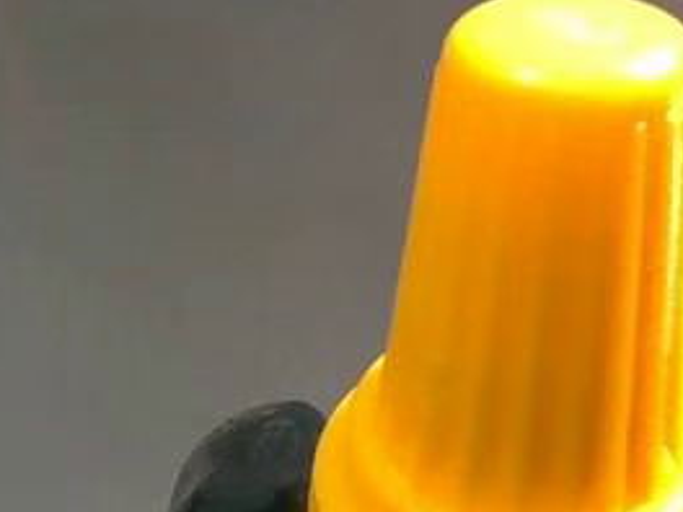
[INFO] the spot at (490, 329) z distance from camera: 58 mm
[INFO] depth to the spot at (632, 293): 58 mm
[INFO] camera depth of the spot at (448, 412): 59 mm
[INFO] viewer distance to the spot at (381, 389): 64 mm
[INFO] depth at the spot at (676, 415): 61 mm
